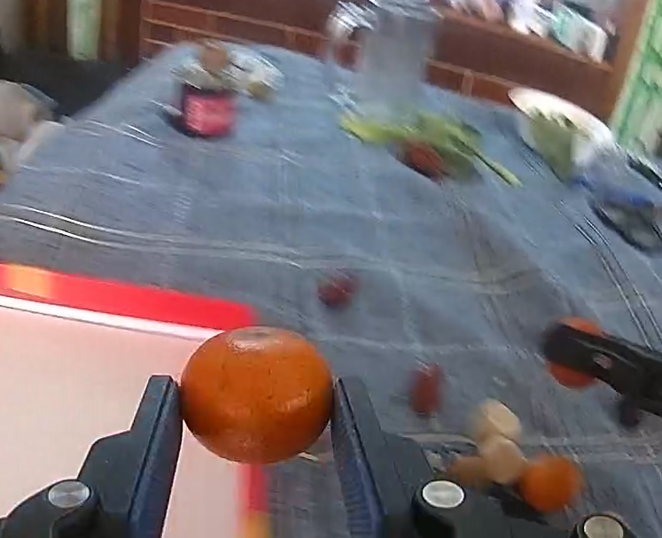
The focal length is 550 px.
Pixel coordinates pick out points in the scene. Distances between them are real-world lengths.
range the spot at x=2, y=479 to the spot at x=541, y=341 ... 339 mm.
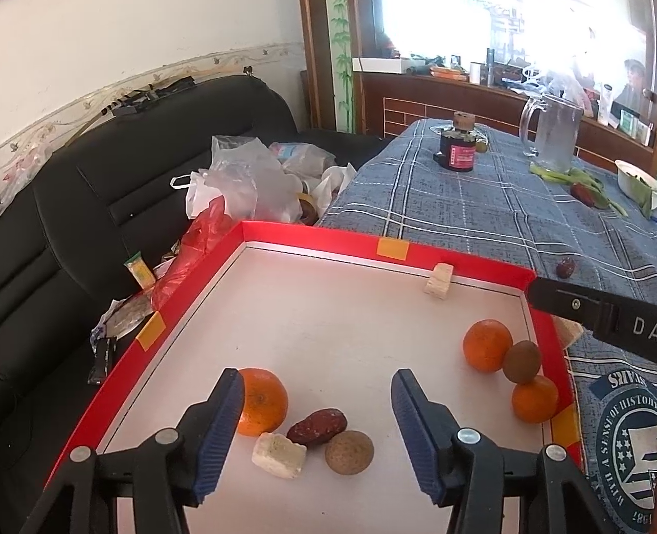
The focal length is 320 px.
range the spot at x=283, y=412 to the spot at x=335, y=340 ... 71 mm.
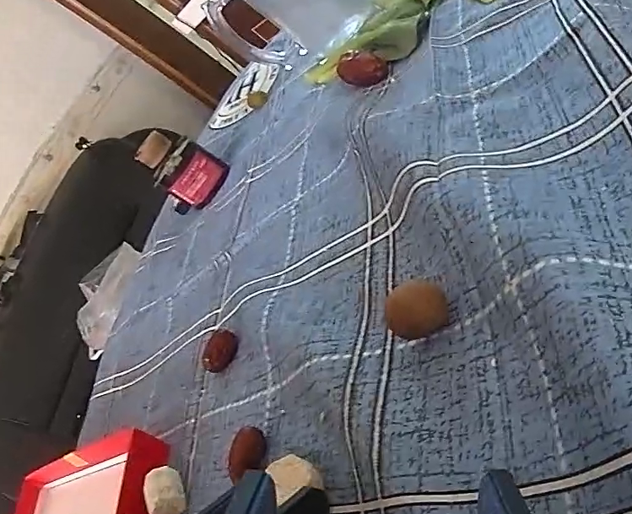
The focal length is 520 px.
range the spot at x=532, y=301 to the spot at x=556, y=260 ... 16 mm.
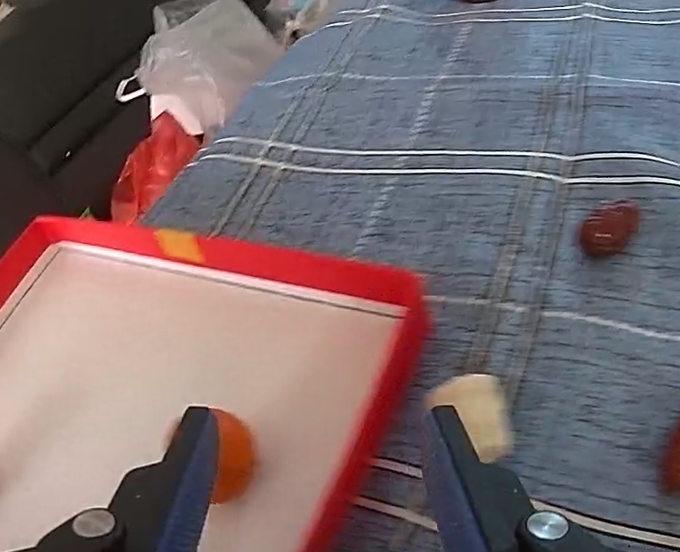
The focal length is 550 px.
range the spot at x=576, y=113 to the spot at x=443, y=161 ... 74 mm.
